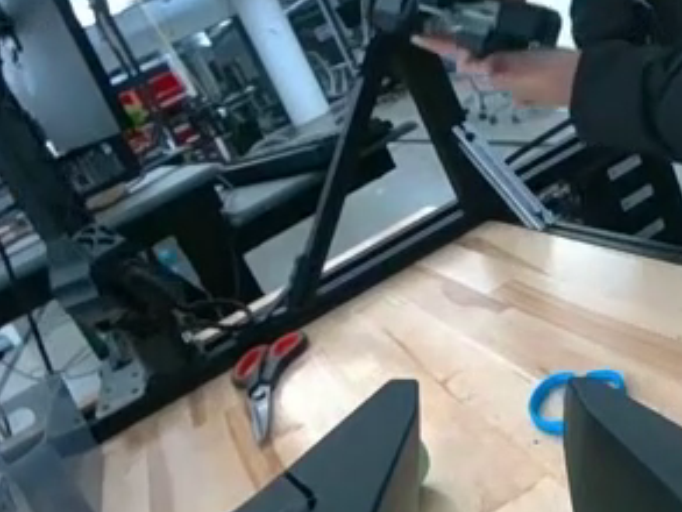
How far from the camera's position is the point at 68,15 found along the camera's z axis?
0.937m

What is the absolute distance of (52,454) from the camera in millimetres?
535

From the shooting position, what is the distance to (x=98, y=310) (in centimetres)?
70.8

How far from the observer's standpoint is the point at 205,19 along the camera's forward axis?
4130mm

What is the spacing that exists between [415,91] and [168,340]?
1.121ft

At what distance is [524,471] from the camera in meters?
0.379

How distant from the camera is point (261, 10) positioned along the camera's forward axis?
4131 millimetres

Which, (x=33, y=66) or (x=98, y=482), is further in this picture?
(x=33, y=66)

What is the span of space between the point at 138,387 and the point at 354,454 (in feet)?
2.296

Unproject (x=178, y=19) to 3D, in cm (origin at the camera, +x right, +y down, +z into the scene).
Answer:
(-83.8, -123.8, 410.2)

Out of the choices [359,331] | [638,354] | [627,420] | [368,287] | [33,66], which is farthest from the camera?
[33,66]

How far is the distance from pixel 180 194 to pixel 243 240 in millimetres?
117

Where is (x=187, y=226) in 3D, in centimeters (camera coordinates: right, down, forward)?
(-21.6, -4.1, 111.6)

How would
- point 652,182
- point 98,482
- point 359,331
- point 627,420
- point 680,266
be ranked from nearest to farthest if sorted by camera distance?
point 627,420 < point 680,266 < point 98,482 < point 359,331 < point 652,182

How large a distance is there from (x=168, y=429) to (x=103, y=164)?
44.0 centimetres

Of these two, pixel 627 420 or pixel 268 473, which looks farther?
pixel 268 473

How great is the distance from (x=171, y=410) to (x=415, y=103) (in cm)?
38.0

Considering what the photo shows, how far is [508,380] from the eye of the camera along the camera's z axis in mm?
472

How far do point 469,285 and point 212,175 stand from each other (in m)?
0.597

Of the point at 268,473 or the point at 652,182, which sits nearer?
the point at 268,473

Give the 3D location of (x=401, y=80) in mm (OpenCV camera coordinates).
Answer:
(63, -177, 765)

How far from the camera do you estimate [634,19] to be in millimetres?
764

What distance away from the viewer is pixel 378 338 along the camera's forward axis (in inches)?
24.98
